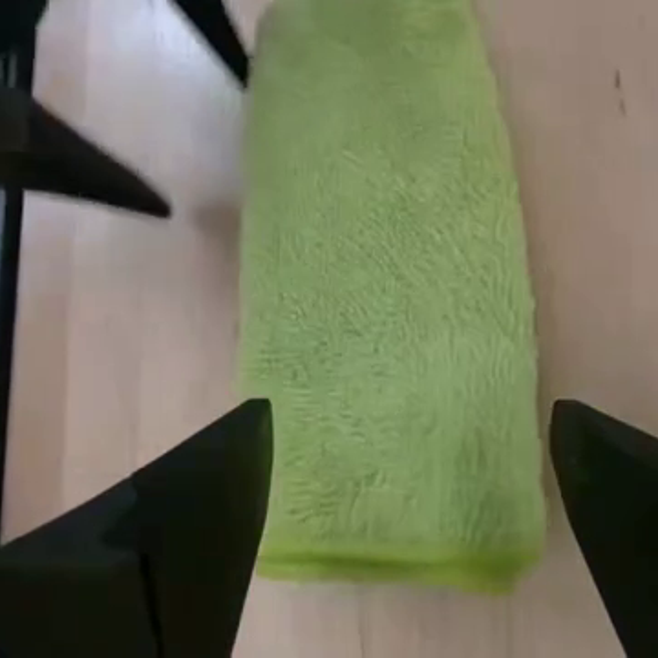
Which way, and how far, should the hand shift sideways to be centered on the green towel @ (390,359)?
0.6cm left
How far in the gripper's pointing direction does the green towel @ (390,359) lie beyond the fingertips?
approx. 4.6cm
